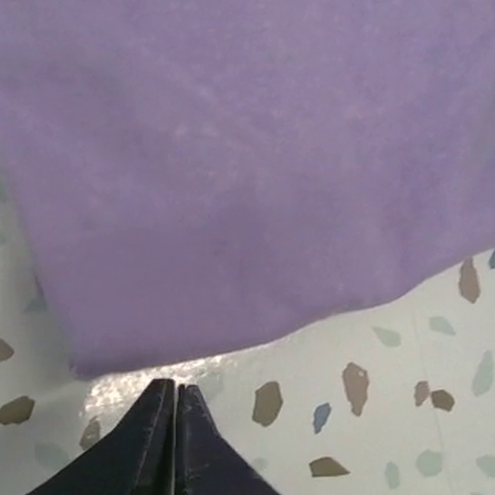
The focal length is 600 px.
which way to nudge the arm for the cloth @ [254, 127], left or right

right

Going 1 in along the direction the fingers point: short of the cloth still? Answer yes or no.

Yes

